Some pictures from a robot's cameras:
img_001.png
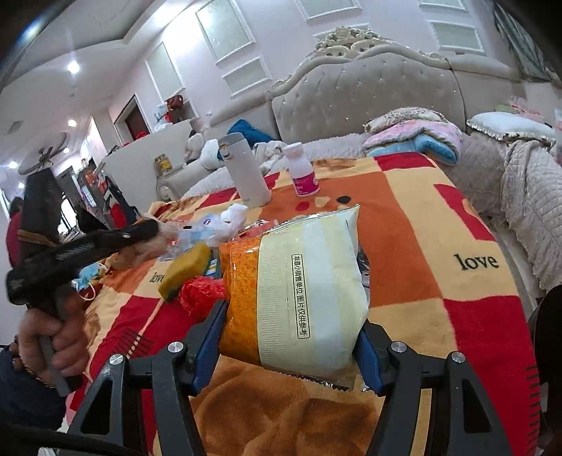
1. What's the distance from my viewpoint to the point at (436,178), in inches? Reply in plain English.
Relative to the camera, the point at (436,178) sits at a depth of 12.3 in.
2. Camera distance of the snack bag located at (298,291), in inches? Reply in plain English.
Along the camera's viewing axis, the snack bag located at (298,291) is 3.7 in out.
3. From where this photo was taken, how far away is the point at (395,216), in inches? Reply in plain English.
Measured from the camera, the point at (395,216) is 10.4 in away.
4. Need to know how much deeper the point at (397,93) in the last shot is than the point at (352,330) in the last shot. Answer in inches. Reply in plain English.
The range offset of the point at (397,93) in the last shot beyond the point at (352,330) in the last shot is 35.7 in.
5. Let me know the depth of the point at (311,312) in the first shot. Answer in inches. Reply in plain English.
The estimated depth of the point at (311,312) in the first shot from the camera is 3.5 in.
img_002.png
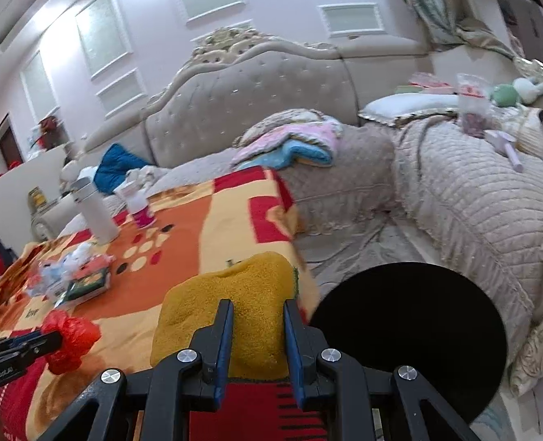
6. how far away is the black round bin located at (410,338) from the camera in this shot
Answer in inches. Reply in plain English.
From the viewpoint of this photo, the black round bin located at (410,338) is 9.3 in away.
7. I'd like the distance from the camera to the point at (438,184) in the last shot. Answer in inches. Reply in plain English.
In camera coordinates, the point at (438,184) in the last shot has a depth of 29.6 in.
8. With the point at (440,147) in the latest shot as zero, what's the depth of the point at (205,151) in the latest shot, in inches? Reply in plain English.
The depth of the point at (205,151) in the latest shot exceeds that of the point at (440,147) in the latest shot by 34.9 in.
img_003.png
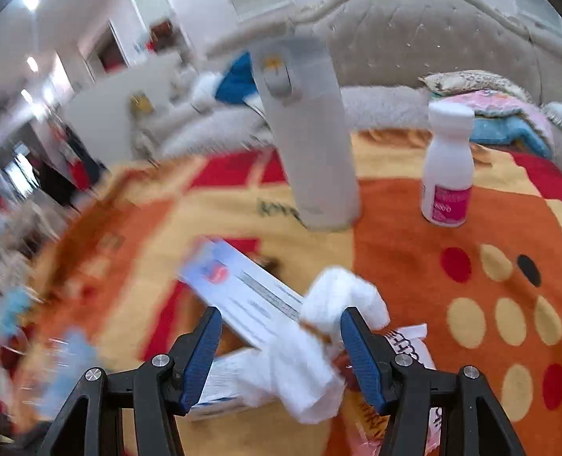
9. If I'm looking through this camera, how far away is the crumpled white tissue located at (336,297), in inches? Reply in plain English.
The crumpled white tissue located at (336,297) appears at a camera distance of 4.5 in.
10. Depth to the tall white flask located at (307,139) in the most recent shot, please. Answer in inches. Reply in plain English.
Judging by eye, the tall white flask located at (307,139) in the most recent shot is 6.9 in from the camera.
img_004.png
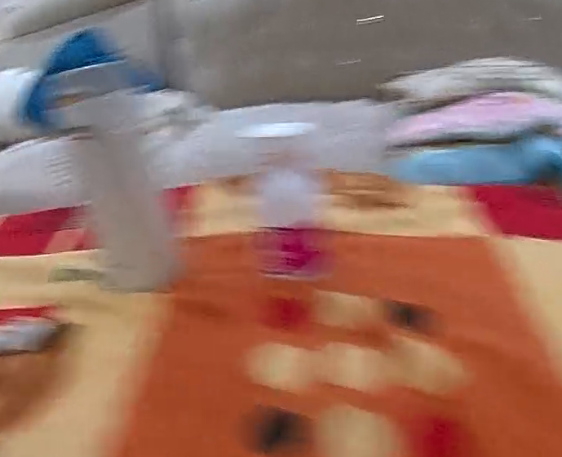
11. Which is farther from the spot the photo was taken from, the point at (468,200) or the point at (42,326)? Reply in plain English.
In this photo, of the point at (468,200) and the point at (42,326), the more distant one is the point at (468,200).
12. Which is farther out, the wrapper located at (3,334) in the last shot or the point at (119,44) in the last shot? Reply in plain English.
Of the wrapper located at (3,334) in the last shot and the point at (119,44) in the last shot, the one with the larger depth is the point at (119,44) in the last shot.
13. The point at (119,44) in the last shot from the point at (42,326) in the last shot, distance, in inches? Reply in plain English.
Going straight from the point at (119,44) in the last shot to the point at (42,326) in the last shot covers 62.3 in.
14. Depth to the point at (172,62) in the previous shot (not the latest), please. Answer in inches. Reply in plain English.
The distance from the camera to the point at (172,62) in the previous shot (not the latest) is 58.9 in.
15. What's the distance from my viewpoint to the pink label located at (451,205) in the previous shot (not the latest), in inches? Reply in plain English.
The camera depth at the pink label located at (451,205) in the previous shot (not the latest) is 6.7 in.
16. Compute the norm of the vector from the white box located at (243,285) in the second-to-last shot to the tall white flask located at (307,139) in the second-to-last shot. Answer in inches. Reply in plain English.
The segment joining the white box located at (243,285) in the second-to-last shot and the tall white flask located at (307,139) in the second-to-last shot has a length of 4.6 in.
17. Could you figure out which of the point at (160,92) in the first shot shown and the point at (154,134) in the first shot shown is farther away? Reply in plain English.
Comparing the point at (154,134) in the first shot shown and the point at (160,92) in the first shot shown, the more distant object is the point at (160,92) in the first shot shown.
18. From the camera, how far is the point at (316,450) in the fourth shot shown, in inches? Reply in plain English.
Looking through the camera, the point at (316,450) in the fourth shot shown is about 8.5 in away.
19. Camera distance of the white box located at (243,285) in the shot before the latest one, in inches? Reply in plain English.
The distance from the camera to the white box located at (243,285) in the shot before the latest one is 6.5 in.
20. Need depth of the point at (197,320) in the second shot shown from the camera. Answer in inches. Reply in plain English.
From the lens, the point at (197,320) in the second shot shown is about 5.1 in away.
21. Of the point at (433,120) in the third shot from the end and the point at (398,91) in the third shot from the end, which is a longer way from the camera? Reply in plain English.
Depth comparison of the point at (433,120) in the third shot from the end and the point at (398,91) in the third shot from the end: the farther is the point at (398,91) in the third shot from the end.
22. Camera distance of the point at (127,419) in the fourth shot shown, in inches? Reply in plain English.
The point at (127,419) in the fourth shot shown appears at a camera distance of 9.6 in.
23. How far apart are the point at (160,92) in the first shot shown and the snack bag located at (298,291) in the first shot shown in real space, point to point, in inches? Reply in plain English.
The direct distance between the point at (160,92) in the first shot shown and the snack bag located at (298,291) in the first shot shown works out to 117.6 in.
